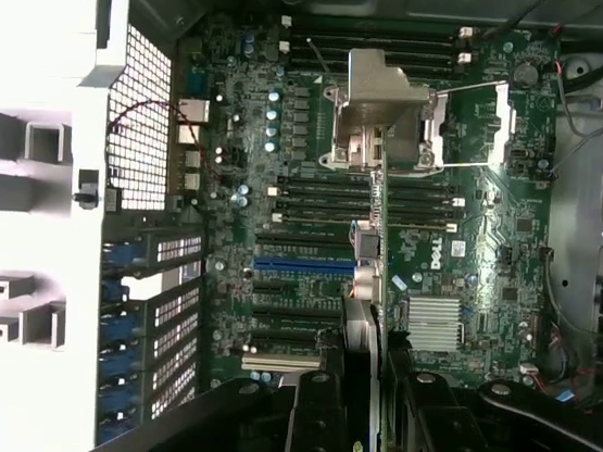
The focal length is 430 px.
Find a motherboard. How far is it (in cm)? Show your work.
Pixel: (283, 211)
Edges: (193, 201), (549, 205)
Apparent span = √((549 − 193)² + (205 − 201)²) = 356 px
True span ≈ 29.6 cm
Depth = focal length × true span / apparent span = 430 × 29.6 / 356 = 35.8 cm
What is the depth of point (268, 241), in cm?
34.8
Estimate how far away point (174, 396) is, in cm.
30.2
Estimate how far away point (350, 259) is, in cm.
35.5
